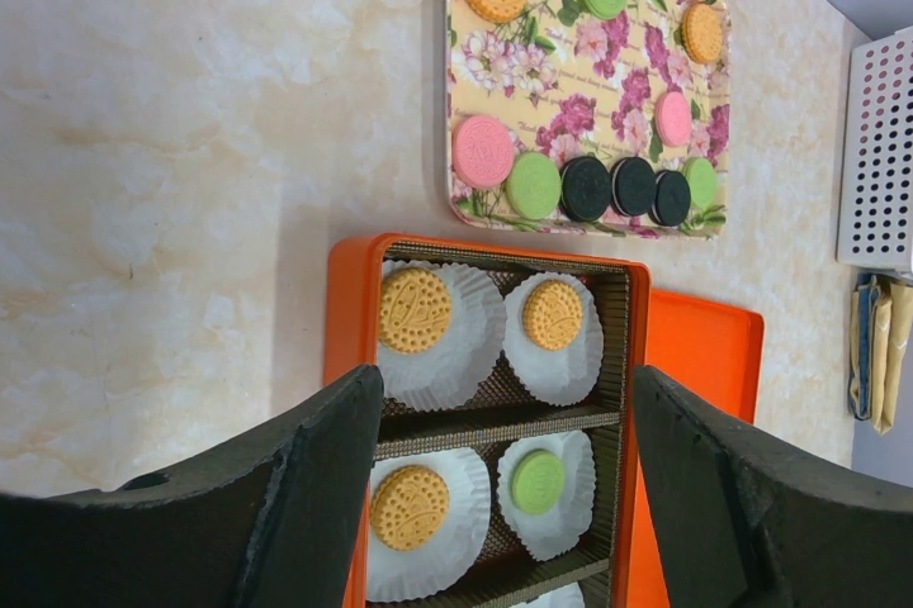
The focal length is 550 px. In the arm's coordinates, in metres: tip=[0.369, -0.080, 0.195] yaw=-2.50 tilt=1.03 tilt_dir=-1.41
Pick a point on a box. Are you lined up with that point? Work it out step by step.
Box: pixel (351, 291)
Going straight down, the gripper lands at: (302, 337)
Offset right in the picture: about 0.012 m
Offset up in the picture: about 0.025 m
Picture right, in the arm's axes = (cos(yaw), sin(yaw)) = (cos(-2.50), sin(-2.50)) = (-0.801, -0.598)
Picture up, in the arm's axes = (-sin(yaw), cos(yaw)) = (0.598, -0.801)
Move = offset right * picture right + offset up * picture up = 0.012 * (-0.801, -0.598) + 0.025 * (0.598, -0.801) = (0.005, -0.027) m
New position = tip + move = (0.369, -0.080) + (0.005, -0.027) = (0.374, -0.107) m
Length of the move = sqrt(0.005^2 + (-0.027)^2) = 0.027 m
Lined up (within 0.02 m)? 0.027 >= 0.02, so no
